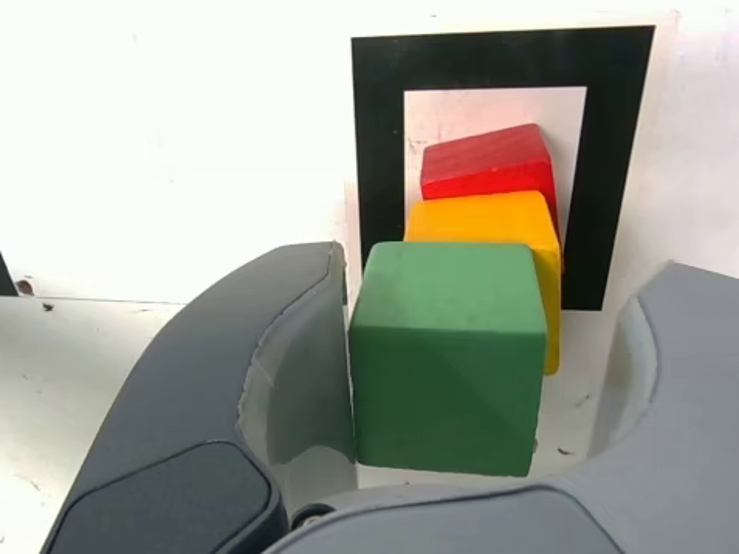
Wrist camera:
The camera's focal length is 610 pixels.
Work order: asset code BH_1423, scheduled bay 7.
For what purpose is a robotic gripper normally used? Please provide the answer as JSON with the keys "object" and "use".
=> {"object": "robotic gripper", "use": "grasping, holding and moving objects"}
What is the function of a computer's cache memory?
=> Cache memory keeps frequently used data close to the processor so that it can be accessed more quickly.
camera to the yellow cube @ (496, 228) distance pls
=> around 17.0 cm
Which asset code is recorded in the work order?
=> BH_1423
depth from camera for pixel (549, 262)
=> around 15.6 cm
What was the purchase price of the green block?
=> The photo does not show what the green block cost, so I cannot tell.
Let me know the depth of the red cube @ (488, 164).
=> around 19.2 cm
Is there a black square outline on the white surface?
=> Yes, there is.
